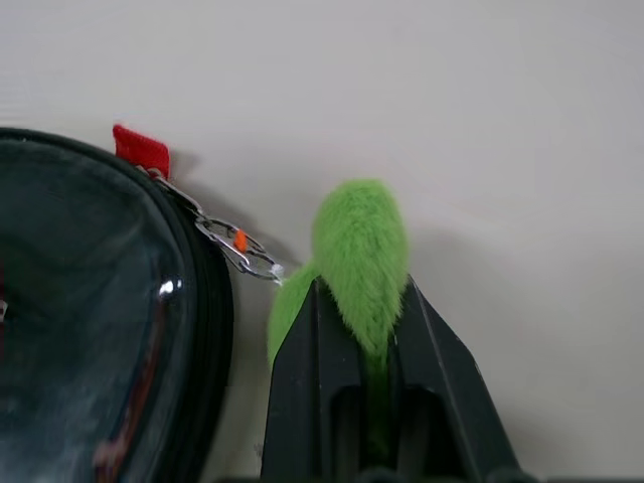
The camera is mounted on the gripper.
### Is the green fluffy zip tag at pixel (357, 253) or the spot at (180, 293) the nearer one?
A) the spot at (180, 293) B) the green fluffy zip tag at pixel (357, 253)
B)

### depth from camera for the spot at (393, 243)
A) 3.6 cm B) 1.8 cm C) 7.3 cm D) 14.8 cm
C)

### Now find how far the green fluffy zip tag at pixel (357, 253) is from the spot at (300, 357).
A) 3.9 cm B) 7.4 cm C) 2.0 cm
C)

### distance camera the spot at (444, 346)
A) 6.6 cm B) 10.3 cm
A)

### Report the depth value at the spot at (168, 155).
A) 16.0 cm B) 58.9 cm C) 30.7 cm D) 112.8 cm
A)

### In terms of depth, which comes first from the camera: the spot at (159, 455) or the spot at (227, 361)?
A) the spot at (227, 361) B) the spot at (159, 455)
B)

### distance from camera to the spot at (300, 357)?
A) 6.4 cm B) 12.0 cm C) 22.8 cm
A)

